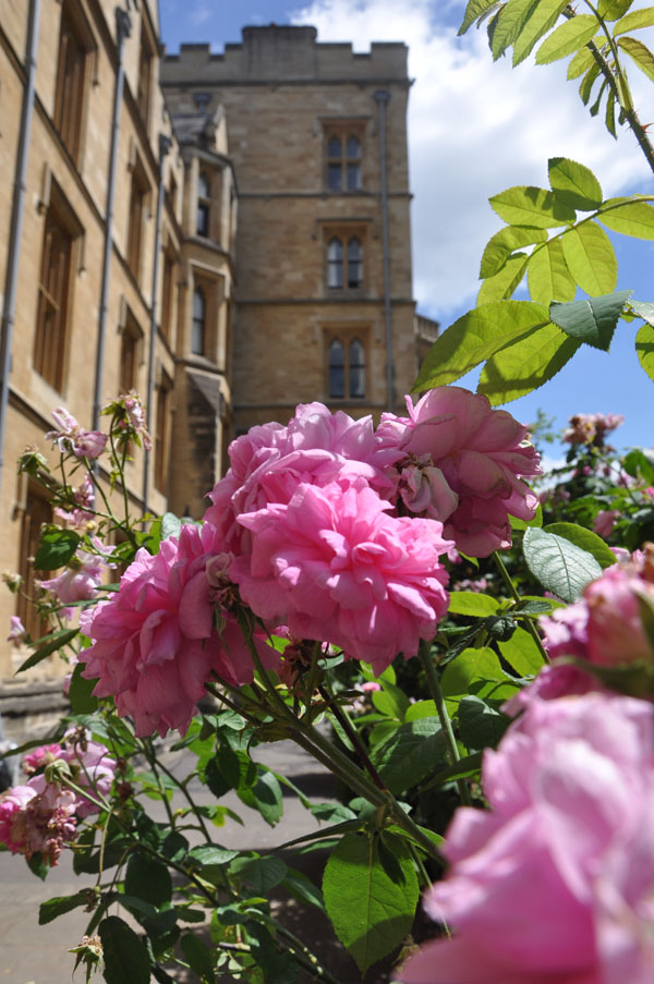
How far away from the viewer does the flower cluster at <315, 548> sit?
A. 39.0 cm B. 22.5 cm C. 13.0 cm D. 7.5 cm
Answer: A
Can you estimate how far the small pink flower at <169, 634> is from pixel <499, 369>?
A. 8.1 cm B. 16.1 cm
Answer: B
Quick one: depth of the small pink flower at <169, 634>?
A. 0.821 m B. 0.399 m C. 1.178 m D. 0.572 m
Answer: B
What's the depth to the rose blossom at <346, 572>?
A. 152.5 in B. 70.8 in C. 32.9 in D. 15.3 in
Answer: D
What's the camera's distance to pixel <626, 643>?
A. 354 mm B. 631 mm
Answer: A
